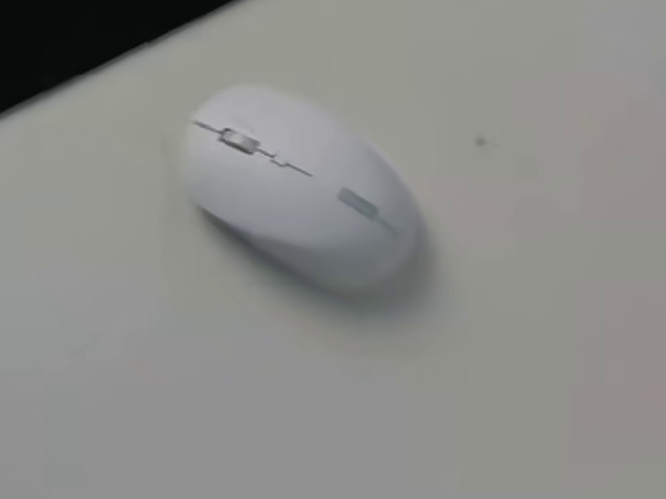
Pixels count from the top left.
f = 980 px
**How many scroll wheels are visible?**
There is one scroll wheel.

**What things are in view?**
A white computer mouse on a pale surface with a small dark speck.

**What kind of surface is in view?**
A plain, pale grey surface

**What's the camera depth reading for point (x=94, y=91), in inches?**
17 in

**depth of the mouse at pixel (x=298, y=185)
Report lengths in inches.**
16 in

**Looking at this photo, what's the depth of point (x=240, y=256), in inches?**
17 in

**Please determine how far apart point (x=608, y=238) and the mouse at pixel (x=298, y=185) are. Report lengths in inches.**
6 in

